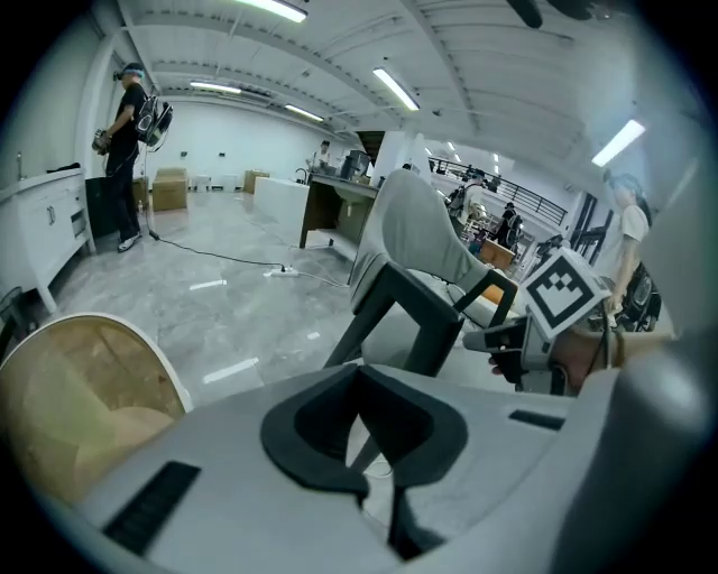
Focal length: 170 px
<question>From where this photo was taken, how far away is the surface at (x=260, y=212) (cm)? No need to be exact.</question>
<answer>Estimated at 262 cm.</answer>
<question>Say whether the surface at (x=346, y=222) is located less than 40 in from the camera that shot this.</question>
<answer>nope</answer>
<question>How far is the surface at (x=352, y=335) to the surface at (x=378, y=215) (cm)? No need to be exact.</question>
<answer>Somewhere around 23 cm.</answer>
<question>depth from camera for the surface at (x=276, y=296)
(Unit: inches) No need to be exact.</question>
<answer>About 40 in from the camera.</answer>
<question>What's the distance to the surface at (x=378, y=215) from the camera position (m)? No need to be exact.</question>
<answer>0.31 m from the camera.</answer>
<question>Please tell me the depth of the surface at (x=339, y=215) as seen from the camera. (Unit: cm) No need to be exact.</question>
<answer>The depth is 182 cm.</answer>
